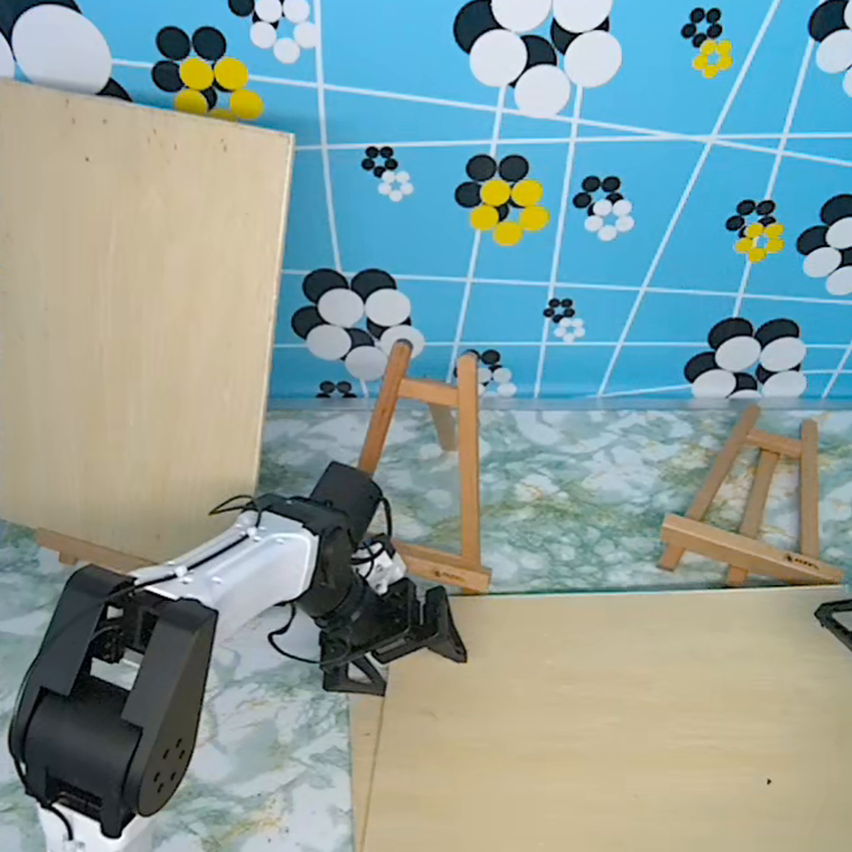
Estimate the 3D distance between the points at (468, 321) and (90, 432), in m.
0.477
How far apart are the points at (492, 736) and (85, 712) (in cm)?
48.6
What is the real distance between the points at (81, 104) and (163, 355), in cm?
23.3
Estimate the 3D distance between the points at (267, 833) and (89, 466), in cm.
41.0
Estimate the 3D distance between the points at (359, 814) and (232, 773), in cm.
13.4
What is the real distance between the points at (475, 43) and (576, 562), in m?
0.550
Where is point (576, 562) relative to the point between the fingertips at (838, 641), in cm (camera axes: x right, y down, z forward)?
-19.3, -5.4, 22.6
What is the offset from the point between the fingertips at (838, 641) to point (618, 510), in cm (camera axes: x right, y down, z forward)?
-13.7, -11.2, 26.7
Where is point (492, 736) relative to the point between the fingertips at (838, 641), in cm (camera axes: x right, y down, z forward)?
-30.1, 10.6, 8.4
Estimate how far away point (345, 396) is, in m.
1.264
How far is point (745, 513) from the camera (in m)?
1.121
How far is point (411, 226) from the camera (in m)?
1.074
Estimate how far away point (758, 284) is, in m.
1.133
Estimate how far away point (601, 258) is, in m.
1.113
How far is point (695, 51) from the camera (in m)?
0.924
